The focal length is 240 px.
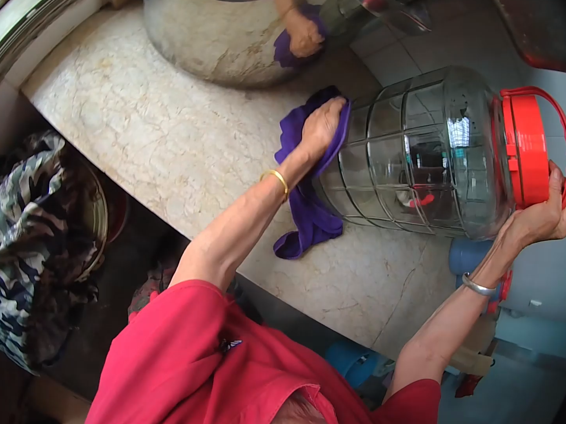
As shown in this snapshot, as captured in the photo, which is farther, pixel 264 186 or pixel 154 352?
pixel 264 186

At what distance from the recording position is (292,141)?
1.285ft

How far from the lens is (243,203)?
302 mm

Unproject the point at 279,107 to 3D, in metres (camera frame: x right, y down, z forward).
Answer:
(-0.005, -0.197, 0.429)

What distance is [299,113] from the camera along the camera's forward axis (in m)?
0.412

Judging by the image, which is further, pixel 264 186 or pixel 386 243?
pixel 386 243

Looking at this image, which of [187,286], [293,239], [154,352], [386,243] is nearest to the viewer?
[154,352]

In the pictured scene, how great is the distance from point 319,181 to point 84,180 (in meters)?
0.484

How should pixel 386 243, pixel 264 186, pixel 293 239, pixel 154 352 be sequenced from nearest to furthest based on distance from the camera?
1. pixel 154 352
2. pixel 264 186
3. pixel 293 239
4. pixel 386 243

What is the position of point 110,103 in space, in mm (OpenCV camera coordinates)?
(-275, -182, 289)

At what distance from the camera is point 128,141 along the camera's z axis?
31.1cm

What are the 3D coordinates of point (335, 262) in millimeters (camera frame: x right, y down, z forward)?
(114, 107, 508)

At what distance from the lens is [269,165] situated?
0.424m

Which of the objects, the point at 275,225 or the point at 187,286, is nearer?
the point at 187,286

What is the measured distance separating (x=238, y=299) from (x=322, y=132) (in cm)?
31.7

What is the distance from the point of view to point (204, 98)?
0.363 m

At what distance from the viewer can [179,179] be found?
13.95 inches

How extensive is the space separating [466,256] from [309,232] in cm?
75.6

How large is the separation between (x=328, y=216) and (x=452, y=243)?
679 mm

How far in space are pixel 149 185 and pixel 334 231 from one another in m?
0.344

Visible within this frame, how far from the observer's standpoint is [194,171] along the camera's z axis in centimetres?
36.5

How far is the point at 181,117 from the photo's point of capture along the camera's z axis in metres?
0.348

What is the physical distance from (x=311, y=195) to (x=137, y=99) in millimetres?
350
